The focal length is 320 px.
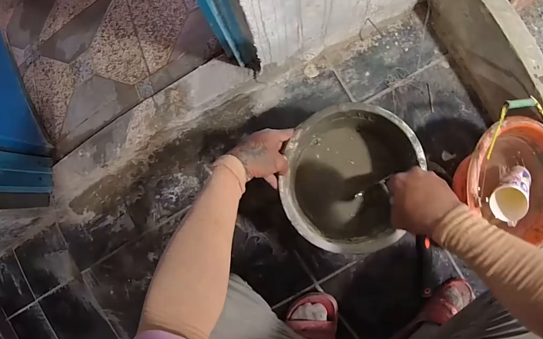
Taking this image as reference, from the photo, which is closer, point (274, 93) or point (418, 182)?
point (418, 182)

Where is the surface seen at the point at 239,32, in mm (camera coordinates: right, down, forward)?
(-64, -239, 537)

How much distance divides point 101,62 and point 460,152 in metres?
0.98

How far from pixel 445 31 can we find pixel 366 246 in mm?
603

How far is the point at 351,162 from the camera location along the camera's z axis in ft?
2.07

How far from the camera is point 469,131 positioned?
0.70 metres

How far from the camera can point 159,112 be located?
0.71m

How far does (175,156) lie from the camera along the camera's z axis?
0.77 metres

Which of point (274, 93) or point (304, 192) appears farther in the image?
point (274, 93)

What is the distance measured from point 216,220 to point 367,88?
525 mm

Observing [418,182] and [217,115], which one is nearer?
[418,182]

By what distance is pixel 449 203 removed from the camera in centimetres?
35.5

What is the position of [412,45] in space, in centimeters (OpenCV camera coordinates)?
(35.5, -31.7, 72.3)

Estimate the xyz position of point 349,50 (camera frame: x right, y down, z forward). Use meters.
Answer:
(0.187, -0.293, 0.740)

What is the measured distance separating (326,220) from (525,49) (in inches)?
22.61

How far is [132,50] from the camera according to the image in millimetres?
763

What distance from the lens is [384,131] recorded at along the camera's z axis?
558 mm

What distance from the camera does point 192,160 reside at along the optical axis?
0.76m

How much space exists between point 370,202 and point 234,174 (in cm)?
31.7

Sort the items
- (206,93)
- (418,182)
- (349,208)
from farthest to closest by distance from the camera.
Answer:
(206,93), (349,208), (418,182)

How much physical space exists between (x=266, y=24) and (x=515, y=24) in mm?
545

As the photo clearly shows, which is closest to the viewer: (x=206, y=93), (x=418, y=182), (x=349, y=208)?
(x=418, y=182)

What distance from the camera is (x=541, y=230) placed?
20.57 inches
